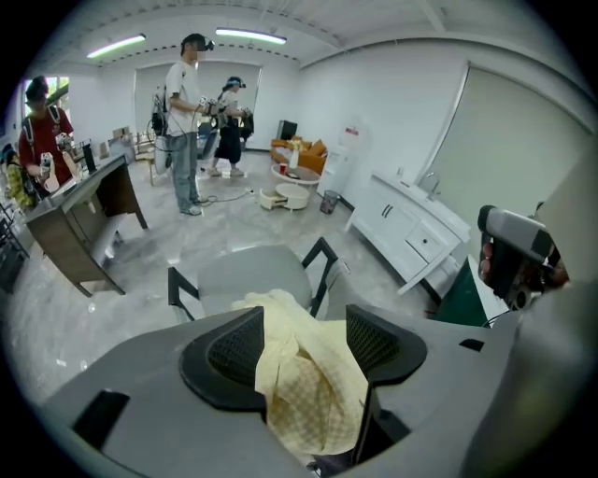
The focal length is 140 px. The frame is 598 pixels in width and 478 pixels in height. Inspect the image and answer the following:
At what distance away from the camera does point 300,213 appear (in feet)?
5.791

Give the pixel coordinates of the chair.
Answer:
(251,275)

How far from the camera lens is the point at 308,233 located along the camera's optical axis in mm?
1516

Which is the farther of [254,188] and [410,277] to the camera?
[254,188]

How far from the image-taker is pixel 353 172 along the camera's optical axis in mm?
2023

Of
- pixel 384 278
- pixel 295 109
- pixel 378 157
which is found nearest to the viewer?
pixel 384 278

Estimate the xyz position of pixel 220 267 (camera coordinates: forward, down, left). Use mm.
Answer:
(525, 118, 339)

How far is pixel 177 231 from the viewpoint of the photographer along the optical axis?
107.2 cm

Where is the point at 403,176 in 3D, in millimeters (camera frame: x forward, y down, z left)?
(1386, -729, -1175)

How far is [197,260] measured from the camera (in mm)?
955

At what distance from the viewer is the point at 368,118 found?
155.3cm

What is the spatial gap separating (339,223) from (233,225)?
127.5cm

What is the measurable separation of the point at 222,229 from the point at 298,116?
367.6cm

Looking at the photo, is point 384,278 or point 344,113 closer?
point 384,278

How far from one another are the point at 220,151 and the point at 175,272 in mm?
2250

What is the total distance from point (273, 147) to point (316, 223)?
2.604 metres

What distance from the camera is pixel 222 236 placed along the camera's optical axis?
3.902 feet

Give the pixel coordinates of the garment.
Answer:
(308,373)

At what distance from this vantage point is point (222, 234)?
1.208m
